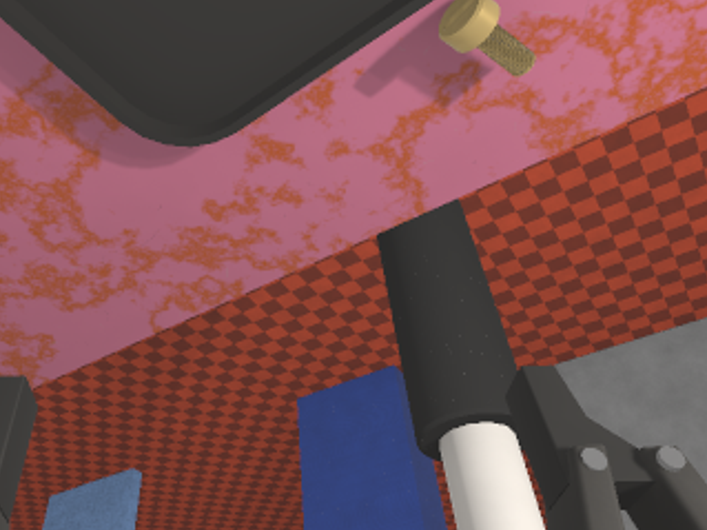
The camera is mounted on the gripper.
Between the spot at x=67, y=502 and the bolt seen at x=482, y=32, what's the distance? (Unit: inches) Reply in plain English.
About 88.7 in.
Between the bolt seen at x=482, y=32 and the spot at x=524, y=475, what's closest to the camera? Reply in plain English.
The bolt seen at x=482, y=32.
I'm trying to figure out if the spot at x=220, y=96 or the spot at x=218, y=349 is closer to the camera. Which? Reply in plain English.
Going with the spot at x=220, y=96.
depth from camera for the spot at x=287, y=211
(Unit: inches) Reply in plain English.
About 13.5 in from the camera.
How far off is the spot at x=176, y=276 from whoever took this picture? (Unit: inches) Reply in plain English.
The depth is 14.6 in.
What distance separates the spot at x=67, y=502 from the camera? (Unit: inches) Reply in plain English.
80.7 in, roughly.
